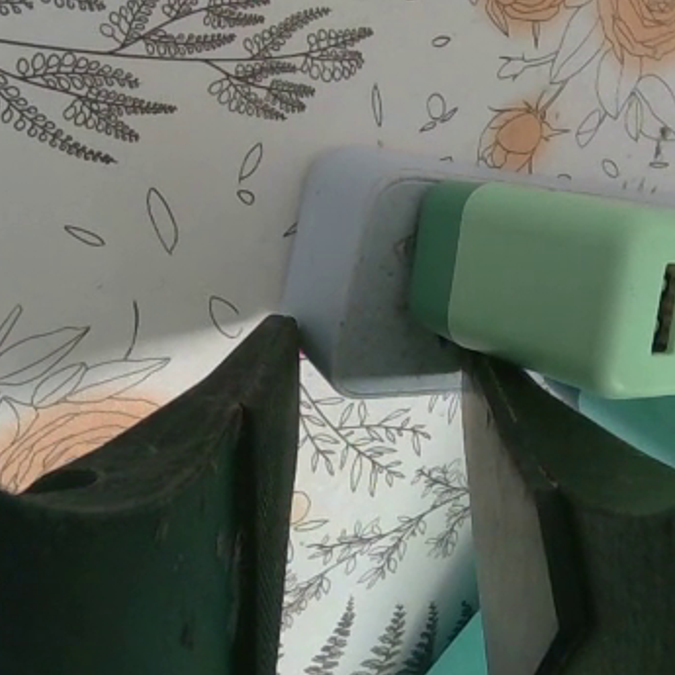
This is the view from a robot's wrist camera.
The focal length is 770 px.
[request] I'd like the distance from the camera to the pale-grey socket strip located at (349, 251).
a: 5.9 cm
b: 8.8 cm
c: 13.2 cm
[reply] c
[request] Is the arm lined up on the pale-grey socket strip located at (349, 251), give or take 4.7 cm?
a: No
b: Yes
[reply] b
